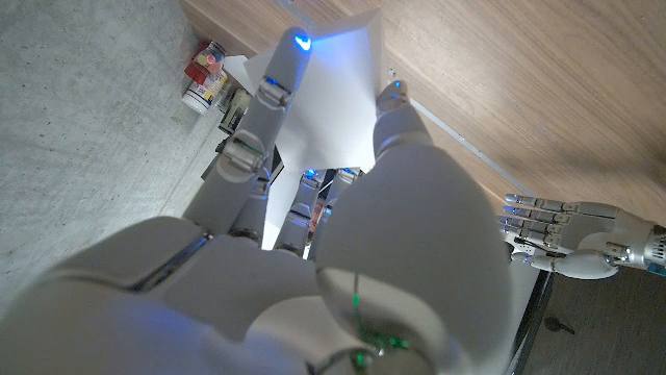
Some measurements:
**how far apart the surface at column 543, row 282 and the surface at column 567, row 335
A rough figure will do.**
Approximately 32cm

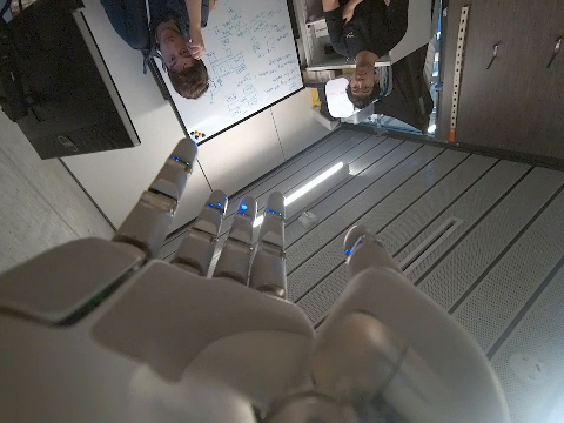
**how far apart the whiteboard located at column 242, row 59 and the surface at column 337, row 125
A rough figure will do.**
Approximately 136cm

